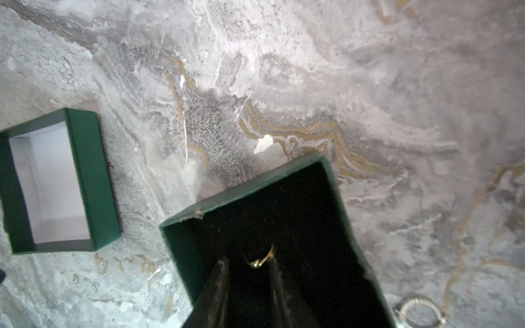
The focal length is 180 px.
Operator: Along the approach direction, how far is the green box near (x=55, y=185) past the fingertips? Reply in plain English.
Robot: The approach depth from the fingertips to the green box near (x=55, y=185) is about 5.9 centimetres.
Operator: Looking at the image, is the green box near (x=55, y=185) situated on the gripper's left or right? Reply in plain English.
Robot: The green box near (x=55, y=185) is positioned to the gripper's left.
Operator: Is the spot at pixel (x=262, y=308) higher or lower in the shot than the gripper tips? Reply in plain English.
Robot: In the shot, the spot at pixel (x=262, y=308) appears lower than the gripper tips.
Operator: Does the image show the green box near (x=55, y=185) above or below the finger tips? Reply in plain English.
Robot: In the image, the green box near (x=55, y=185) is above the finger tips.
